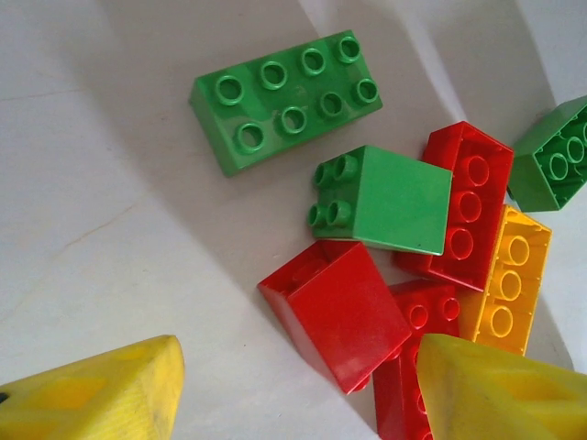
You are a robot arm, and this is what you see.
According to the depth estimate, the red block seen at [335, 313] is 0.112 metres from the camera.
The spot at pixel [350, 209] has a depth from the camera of 0.119 metres.
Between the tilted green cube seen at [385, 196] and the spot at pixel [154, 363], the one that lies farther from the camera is the tilted green cube seen at [385, 196].
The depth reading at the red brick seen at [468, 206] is 0.150 metres.
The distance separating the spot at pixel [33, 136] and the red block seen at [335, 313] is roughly 0.109 metres.
